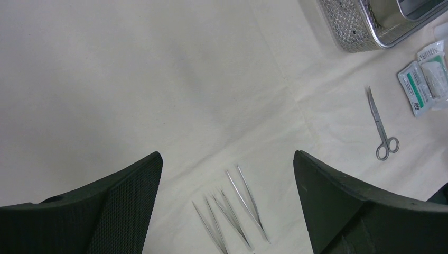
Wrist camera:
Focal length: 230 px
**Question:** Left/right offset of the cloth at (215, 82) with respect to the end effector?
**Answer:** left: 1.7 centimeters

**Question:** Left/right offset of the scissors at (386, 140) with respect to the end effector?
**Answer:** right: 28.1 centimeters

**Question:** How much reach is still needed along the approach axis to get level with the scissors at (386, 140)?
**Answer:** 15.9 centimeters

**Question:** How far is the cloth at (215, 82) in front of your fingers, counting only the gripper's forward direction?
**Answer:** 16.4 centimeters

